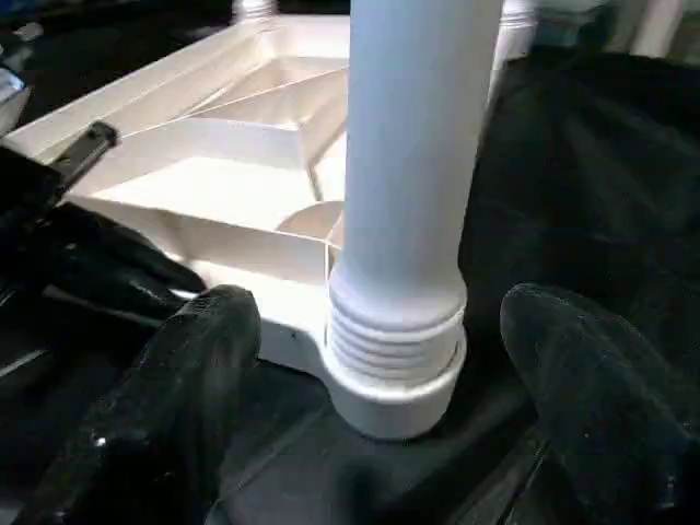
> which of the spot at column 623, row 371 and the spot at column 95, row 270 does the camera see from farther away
the spot at column 95, row 270
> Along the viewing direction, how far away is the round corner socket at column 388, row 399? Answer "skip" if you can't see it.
0.168 m
